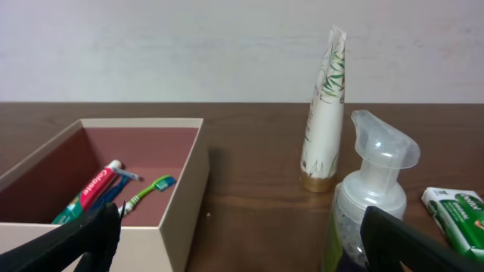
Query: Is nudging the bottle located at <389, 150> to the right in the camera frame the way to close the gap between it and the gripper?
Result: no
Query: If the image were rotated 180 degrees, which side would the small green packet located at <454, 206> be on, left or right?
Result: left
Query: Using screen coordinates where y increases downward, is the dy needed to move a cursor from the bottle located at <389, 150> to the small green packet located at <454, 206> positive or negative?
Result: positive
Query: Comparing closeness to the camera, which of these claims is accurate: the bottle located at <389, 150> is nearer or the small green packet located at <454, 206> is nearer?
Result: the bottle is nearer
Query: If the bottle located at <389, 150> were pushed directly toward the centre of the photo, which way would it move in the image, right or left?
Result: left
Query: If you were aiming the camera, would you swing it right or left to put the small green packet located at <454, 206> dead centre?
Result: right
